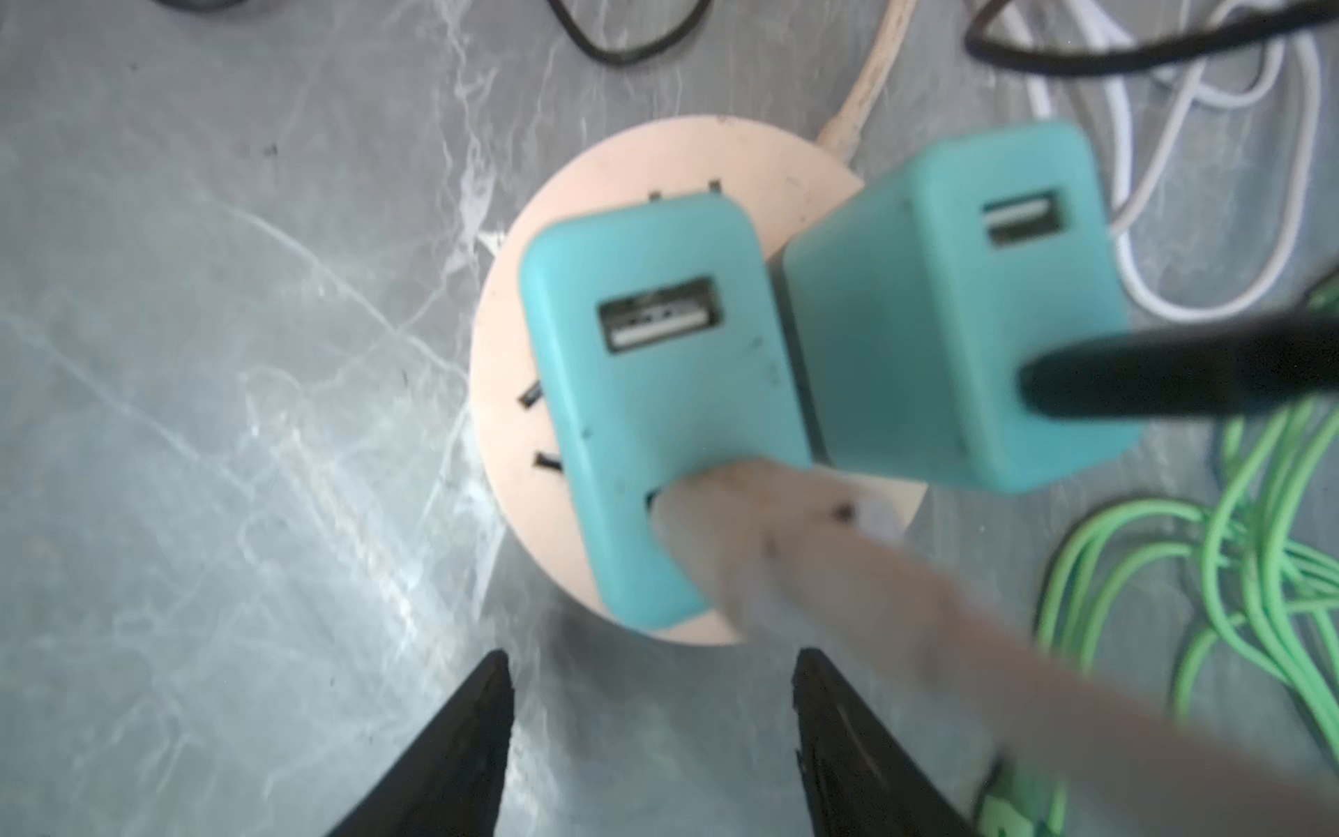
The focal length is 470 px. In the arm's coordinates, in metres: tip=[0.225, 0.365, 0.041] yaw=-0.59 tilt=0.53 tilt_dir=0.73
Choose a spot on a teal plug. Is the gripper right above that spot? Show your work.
Teal plug: pixel (955, 274)
Going straight down, the gripper lands at: (632, 619)
Offset right in the image ≈ 0.028 m
Offset up in the image ≈ 0.062 m
Image right, in the arm's axes = (cos(yaw), sin(yaw)) = (cos(-0.59), sin(-0.59)) = (0.831, -0.556)
Image up, in the arm's axes = (-sin(yaw), cos(yaw)) = (0.556, 0.831)
Move = offset right · image right + offset up · image up = 0.028 · (0.831, -0.556) + 0.062 · (0.556, 0.831) = (0.058, 0.036) m
New position = tip + move = (0.225, 0.365) + (0.058, 0.036) = (0.283, 0.401) m
Length of the move = √(0.058² + 0.036²) = 0.068 m
Lined up (within 0.02 m)? 0.068 ≥ 0.02, so no
